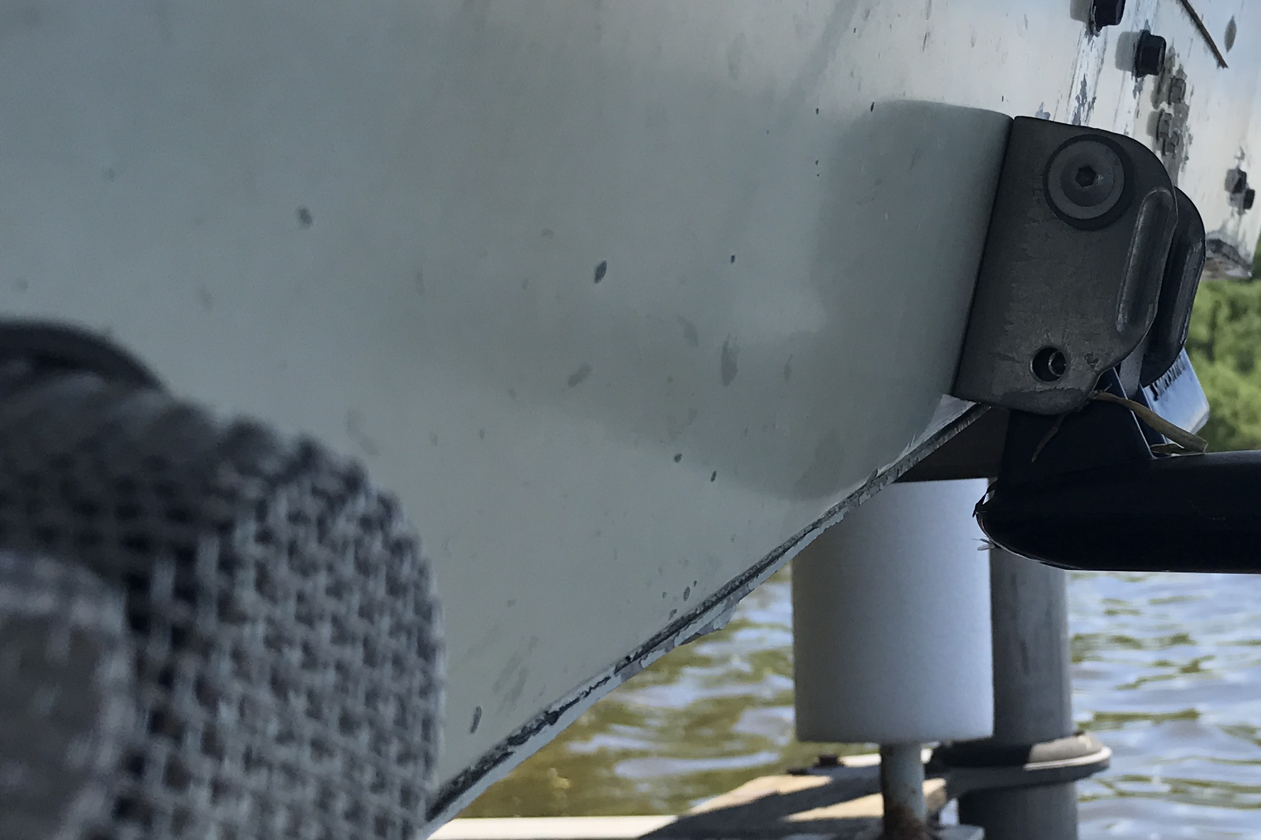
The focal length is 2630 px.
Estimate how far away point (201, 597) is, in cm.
48.0
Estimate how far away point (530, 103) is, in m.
0.607
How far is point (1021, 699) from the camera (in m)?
1.406
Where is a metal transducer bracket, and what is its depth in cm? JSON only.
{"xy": [1080, 272], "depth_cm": 83.8}
